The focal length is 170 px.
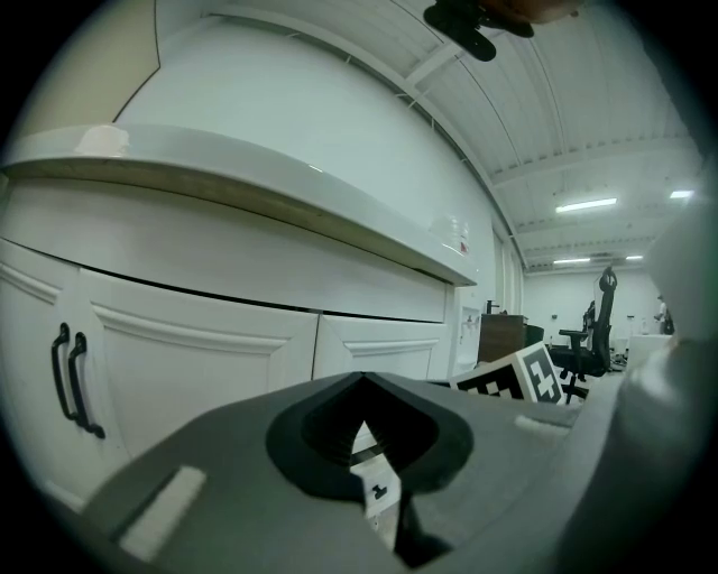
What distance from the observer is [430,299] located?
32.8cm

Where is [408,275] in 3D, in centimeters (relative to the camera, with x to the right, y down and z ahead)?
(8.4, -2.2, 29.1)

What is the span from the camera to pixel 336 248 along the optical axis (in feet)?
0.689

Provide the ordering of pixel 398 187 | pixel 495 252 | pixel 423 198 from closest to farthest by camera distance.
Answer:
pixel 398 187 < pixel 423 198 < pixel 495 252

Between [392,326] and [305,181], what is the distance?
0.221 meters

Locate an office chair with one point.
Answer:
(598, 336)

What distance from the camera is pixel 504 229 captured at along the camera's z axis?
276.7 centimetres

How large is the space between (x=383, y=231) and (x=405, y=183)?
103.7cm

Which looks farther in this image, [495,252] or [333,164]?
[495,252]

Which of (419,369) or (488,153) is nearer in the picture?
(419,369)

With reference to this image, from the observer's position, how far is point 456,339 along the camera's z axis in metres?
0.743

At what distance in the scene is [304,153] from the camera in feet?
2.034

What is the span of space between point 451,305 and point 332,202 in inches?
13.99

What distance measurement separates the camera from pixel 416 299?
301 mm

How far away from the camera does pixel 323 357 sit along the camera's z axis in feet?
0.629

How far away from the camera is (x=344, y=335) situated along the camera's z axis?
20.6cm

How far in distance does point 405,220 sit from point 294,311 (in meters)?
0.182

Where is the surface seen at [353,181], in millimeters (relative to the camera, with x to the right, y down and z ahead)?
(-35, -530, 760)
